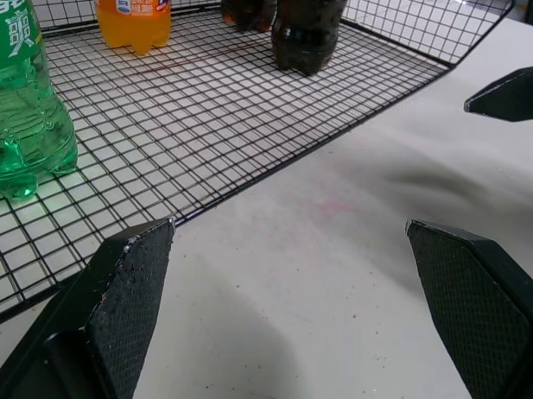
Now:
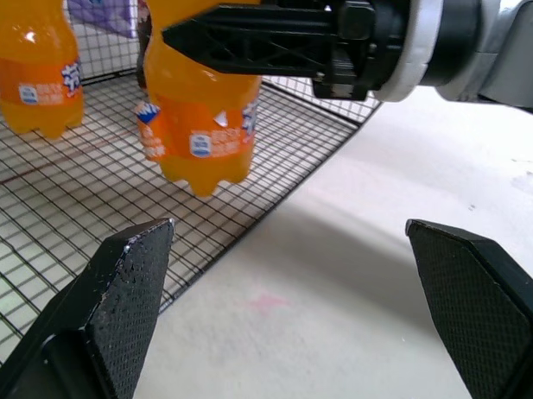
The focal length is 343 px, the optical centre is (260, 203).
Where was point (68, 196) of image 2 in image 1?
[150, 99]
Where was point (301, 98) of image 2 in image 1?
[387, 37]
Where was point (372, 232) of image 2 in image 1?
[455, 164]
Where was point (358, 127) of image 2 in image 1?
[449, 68]
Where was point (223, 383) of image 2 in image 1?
[281, 265]
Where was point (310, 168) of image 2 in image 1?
[391, 101]
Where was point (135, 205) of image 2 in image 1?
[210, 112]
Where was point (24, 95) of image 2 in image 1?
[119, 4]
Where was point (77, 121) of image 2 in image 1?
[163, 40]
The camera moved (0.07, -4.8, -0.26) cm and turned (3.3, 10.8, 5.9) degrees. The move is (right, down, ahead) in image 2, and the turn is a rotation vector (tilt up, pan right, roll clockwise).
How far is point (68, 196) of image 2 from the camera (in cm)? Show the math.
In image 1: (150, 99)
Lens distortion: small
Without the rotation = (150, 99) rotated by (-3.3, -10.8, -5.9) degrees = (65, 128)
Shift in y = 128 − 196 = -68 px
Pixels from centre = 128 − 203 = -75 px
Depth = (focal length × move down − pixels from centre × move ahead) ÷ shift = (343 × (-4.8) − (-75) × (-0.26)) ÷ (-68) = (-1646.4 − 19.5) ÷ (-68) = -1665.9 ÷ (-68) = 24.5 cm
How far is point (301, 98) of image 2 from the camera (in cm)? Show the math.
In image 1: (387, 37)
Lens distortion: small
Without the rotation = (387, 37) rotated by (-3.3, -10.8, -5.9) degrees = (300, 59)
Shift in y = 59 − 98 = -39 px
Pixels from centre = 59 − 203 = -144 px
Depth = (focal length × move down − pixels from centre × move ahead) ÷ shift = (343 × (-4.8) − (-144) × (-0.26)) ÷ (-39) = (-1646.4 − 37.44) ÷ (-39) = -1683.84 ÷ (-39) = 43.2 cm
